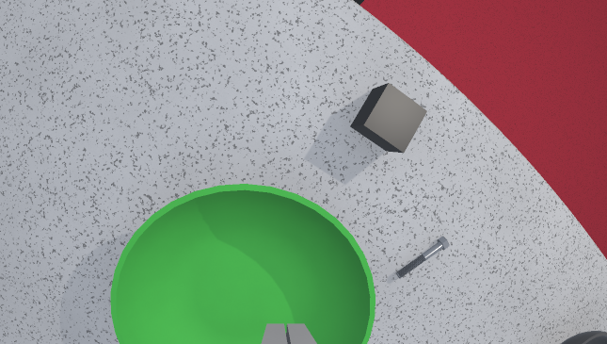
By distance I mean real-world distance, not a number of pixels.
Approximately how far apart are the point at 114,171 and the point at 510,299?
28.2 centimetres

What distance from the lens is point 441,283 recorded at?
23.9 cm

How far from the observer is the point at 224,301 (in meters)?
0.21

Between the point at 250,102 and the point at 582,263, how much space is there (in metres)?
0.29

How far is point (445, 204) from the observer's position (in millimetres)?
234

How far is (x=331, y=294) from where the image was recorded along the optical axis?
213 millimetres

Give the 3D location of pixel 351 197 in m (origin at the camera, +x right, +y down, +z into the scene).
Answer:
(0.028, 0.015, 0.224)

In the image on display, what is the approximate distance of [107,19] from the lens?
0.635 ft

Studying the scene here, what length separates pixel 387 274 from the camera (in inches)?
9.14

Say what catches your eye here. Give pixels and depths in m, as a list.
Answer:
- bowl (235,286): 0.214 m
- bolt (423,256): 0.229 m
- cube (389,118): 0.196 m

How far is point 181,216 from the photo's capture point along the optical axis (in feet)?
0.61

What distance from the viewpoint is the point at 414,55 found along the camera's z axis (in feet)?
0.73

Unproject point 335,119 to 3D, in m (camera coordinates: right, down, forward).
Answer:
(0.018, -0.030, 0.219)
